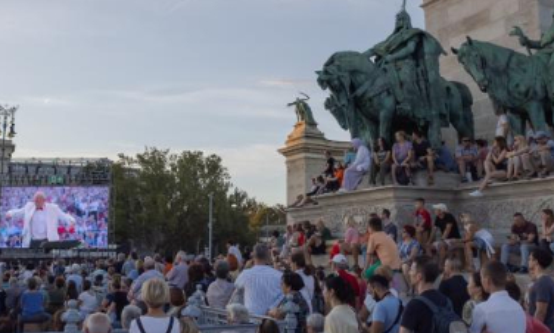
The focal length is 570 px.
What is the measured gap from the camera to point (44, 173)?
34932 millimetres

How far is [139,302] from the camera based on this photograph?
314 inches

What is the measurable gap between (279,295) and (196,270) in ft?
11.4

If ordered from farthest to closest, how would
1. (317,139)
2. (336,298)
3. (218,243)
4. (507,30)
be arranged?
(218,243)
(317,139)
(507,30)
(336,298)

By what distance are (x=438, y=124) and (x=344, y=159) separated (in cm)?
303

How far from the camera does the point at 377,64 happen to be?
52.8ft

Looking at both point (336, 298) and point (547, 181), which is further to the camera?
point (547, 181)

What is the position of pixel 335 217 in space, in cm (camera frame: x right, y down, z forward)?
(145, 139, 1564)

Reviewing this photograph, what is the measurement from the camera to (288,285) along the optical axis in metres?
6.55

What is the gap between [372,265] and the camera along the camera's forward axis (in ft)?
28.8

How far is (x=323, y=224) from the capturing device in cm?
1569

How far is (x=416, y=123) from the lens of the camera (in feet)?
51.5

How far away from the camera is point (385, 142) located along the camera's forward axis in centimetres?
1555

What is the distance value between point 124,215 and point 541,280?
48957 mm

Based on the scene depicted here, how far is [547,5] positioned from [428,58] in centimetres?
356

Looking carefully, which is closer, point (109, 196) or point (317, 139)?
point (317, 139)

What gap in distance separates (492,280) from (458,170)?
1067 cm

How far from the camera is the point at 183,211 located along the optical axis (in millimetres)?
53110

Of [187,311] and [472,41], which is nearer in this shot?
[187,311]

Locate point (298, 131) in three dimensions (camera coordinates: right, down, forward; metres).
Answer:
(0.79, -1.47, 26.42)

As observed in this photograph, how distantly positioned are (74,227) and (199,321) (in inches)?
1069

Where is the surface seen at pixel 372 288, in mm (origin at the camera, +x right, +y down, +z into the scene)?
(908, 1223, 5876)

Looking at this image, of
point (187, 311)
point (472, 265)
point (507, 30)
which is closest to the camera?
point (187, 311)
